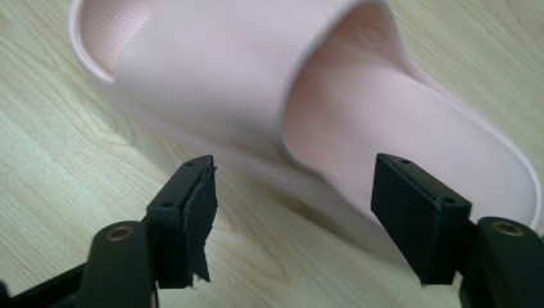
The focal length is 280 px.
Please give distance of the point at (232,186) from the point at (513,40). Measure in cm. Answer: 20.8 centimetres
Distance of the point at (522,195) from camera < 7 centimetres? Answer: no
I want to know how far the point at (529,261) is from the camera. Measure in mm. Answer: 55 millimetres
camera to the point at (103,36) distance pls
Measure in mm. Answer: 163 millimetres
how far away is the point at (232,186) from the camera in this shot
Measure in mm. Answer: 162 millimetres
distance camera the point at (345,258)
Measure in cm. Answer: 15.9 centimetres
